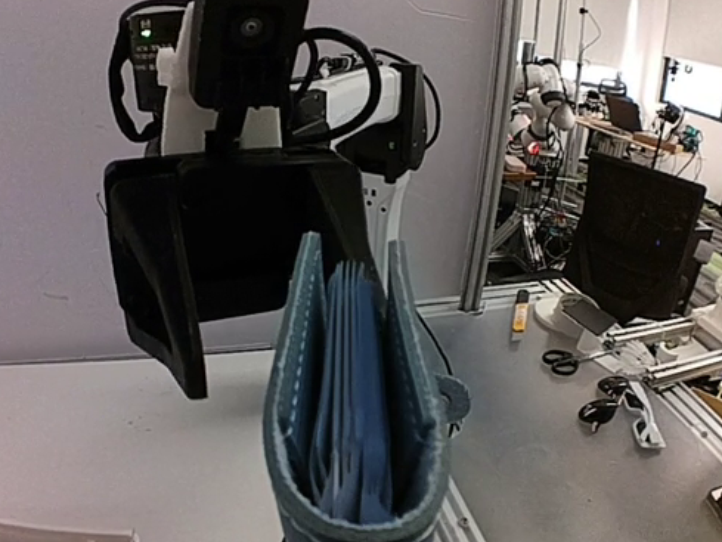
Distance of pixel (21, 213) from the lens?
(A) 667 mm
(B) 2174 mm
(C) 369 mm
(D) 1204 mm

A

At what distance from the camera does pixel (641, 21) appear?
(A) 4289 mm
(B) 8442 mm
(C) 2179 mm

A

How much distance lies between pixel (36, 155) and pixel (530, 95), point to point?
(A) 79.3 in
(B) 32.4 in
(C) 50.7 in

A

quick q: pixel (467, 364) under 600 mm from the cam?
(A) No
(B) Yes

A

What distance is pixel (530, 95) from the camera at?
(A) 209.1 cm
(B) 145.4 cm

A

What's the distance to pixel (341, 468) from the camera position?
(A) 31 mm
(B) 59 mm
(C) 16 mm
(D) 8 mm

B

